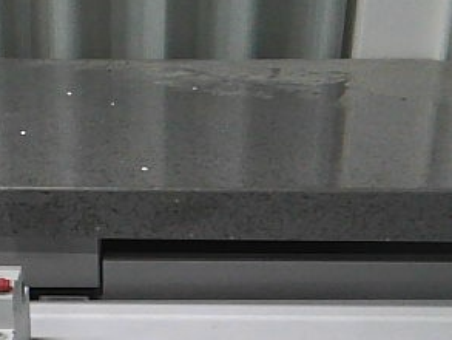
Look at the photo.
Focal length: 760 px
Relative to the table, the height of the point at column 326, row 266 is 2.9 cm.
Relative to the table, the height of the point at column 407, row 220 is 7.3 cm.
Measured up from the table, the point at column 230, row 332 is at 0.0 cm.
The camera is 27.4 cm above the table.
